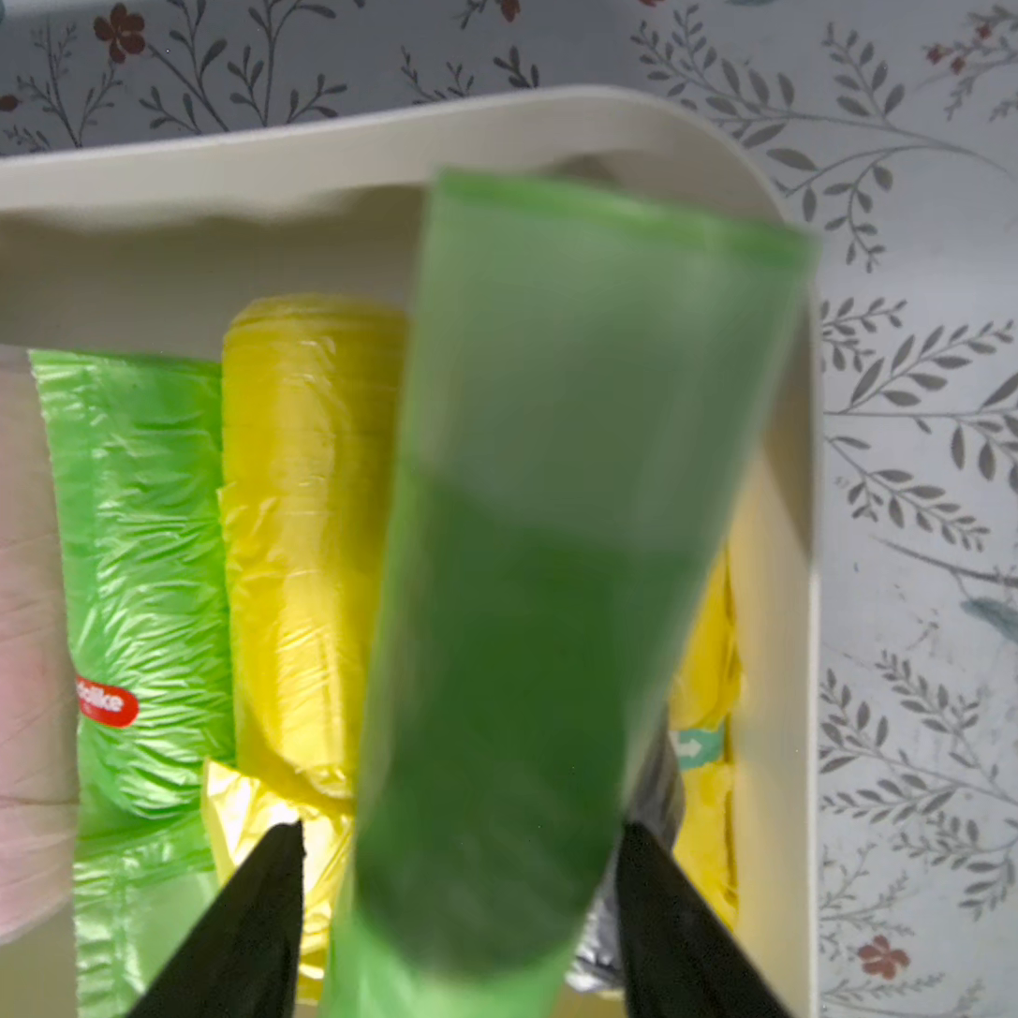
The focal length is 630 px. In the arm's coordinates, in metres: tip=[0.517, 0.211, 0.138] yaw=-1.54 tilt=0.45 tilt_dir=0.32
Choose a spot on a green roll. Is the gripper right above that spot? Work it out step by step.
Green roll: at (128, 409)
Spot straight below the gripper: (518, 650)
Error right in the image: about -0.078 m
Error up in the image: about 0.067 m
Image right, in the arm's axes = (cos(yaw), sin(yaw)) = (cos(-1.54), sin(-1.54)) = (0.031, -1.000)
Image up, in the arm's axes = (-sin(yaw), cos(yaw)) = (1.000, 0.031)
Move = error right * image right + error up * image up = -0.078 * (0.031, -1.000) + 0.067 * (1.000, 0.031) = (0.065, 0.080) m
Goal = tip + move = (0.517, 0.211) + (0.065, 0.080) = (0.582, 0.291) m
Length of the move = sqrt(0.065^2 + 0.080^2) = 0.103 m
Lined up (within 0.02 m)? 0.103 >= 0.02, so no
